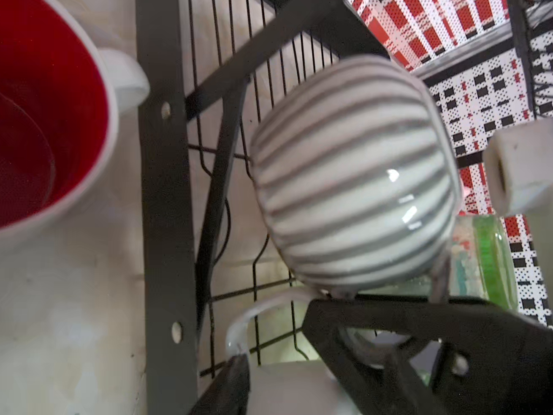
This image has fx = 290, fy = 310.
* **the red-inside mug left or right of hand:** left
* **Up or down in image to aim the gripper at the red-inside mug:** up
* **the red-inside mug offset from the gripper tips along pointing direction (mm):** 69
